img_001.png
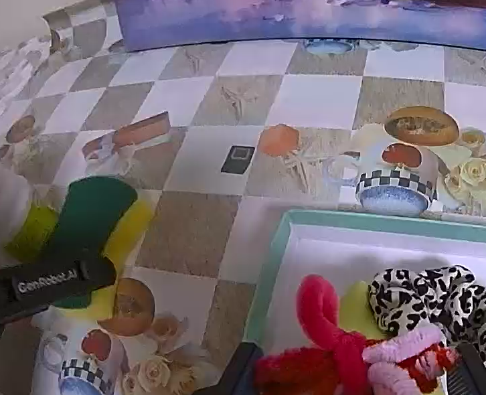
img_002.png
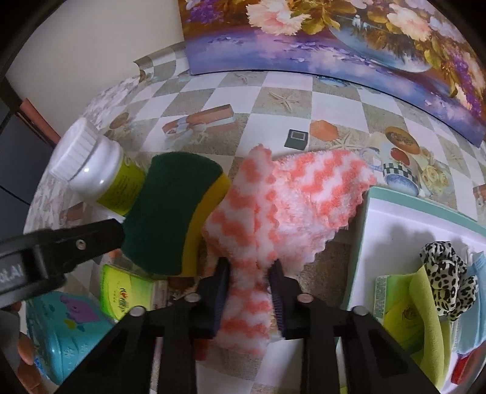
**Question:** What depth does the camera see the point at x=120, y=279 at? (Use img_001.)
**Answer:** about 10.9 inches

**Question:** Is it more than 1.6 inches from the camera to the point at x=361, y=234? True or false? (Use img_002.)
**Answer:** true

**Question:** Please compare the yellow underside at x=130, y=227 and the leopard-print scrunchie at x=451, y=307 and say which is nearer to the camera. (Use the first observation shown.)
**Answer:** the leopard-print scrunchie

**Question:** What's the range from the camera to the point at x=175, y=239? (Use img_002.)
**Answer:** about 4.7 inches

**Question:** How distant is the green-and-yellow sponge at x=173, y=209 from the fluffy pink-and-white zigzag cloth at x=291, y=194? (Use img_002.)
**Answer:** about 3.3 inches

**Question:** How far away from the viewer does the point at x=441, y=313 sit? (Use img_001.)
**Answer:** about 6.7 inches

